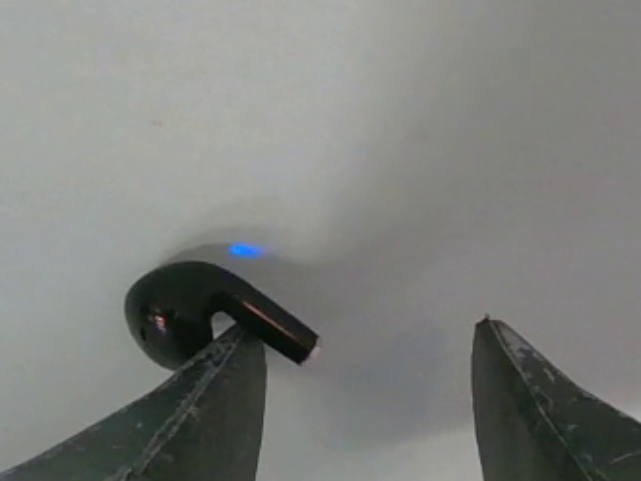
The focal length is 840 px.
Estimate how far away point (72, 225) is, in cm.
12.7
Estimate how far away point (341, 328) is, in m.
0.156
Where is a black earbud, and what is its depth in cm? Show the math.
Position in the image: (186, 291)
Opposite edges: (126, 315), (285, 310)
Apparent size = √((285 - 126)² + (315 - 310)²) = 159 px
True size ≈ 2.6 cm
Distance from the camera = focal length × true size / apparent size = 840 × 2.6 / 159 = 13.7 cm
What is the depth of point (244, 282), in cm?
14.0
